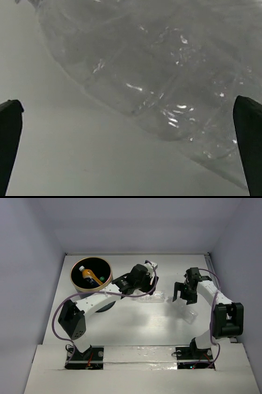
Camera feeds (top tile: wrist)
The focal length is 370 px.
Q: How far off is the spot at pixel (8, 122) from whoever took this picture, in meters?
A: 0.136
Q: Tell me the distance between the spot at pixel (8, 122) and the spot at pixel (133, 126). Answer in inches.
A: 5.1
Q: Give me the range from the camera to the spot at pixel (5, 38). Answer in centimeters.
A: 22.6
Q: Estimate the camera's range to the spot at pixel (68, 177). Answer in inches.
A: 12.3
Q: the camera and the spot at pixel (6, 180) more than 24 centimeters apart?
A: No.
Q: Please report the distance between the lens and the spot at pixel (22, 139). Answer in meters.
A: 0.290
